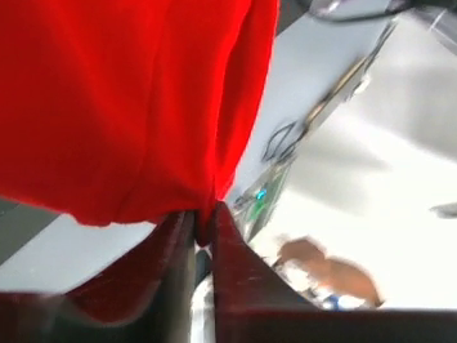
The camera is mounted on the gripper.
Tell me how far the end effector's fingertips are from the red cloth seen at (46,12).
Around 8.9 cm
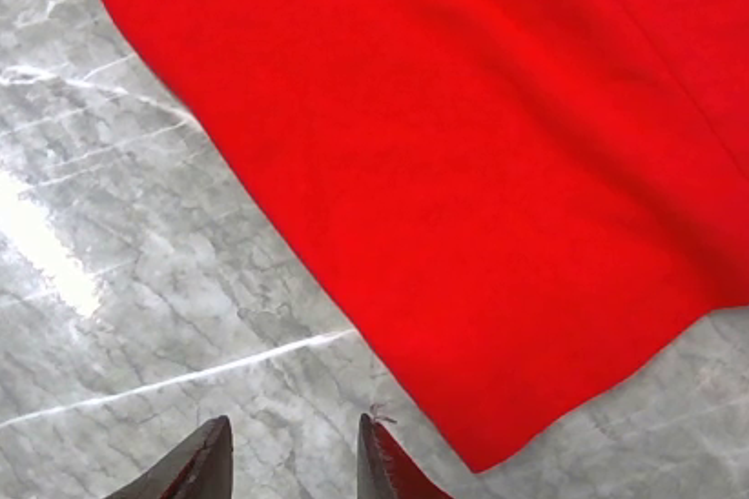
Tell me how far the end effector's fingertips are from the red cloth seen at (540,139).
Around 13.4 cm
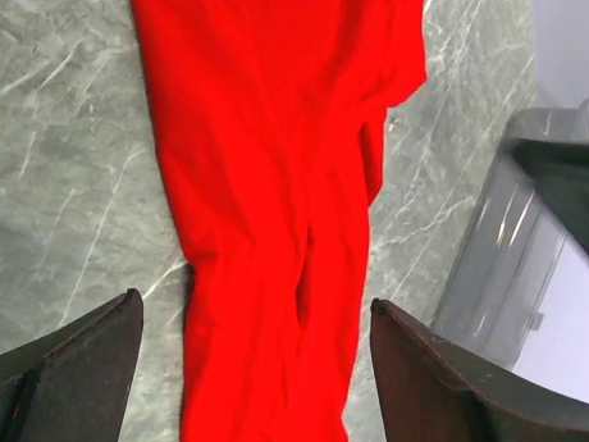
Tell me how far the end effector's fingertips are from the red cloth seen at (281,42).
Around 19.3 cm
